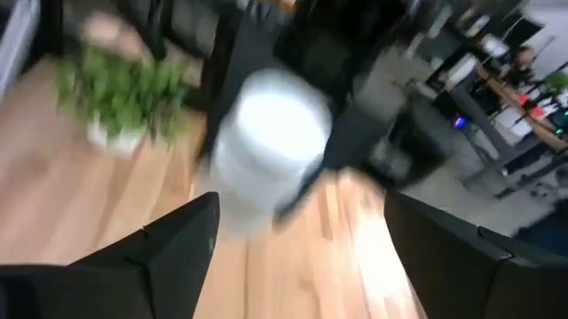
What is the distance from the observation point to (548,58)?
325.7 centimetres

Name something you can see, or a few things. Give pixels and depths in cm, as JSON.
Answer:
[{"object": "bottle", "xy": [265, 151], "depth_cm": 9.0}]

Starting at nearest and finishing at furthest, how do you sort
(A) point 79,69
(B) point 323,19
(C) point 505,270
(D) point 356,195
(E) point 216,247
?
1. (C) point 505,270
2. (B) point 323,19
3. (A) point 79,69
4. (E) point 216,247
5. (D) point 356,195

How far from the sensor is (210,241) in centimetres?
9.5

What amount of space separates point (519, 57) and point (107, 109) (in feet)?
13.241

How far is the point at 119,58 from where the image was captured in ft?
1.069

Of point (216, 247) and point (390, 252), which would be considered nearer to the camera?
point (216, 247)

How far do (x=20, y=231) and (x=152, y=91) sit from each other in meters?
0.208

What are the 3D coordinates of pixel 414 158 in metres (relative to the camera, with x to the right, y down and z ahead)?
(0.082, 0.000, 0.176)

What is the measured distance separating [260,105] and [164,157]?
401mm

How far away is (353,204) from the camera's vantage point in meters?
0.607

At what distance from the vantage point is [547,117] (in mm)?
2791

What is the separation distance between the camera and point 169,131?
1.219 ft

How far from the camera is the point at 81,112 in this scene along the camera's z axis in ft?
1.055

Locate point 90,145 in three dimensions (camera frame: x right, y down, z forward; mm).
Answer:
(-271, -17, 408)

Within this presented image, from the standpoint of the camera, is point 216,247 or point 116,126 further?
point 216,247

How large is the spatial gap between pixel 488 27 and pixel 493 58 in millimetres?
445

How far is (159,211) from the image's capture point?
0.397 metres
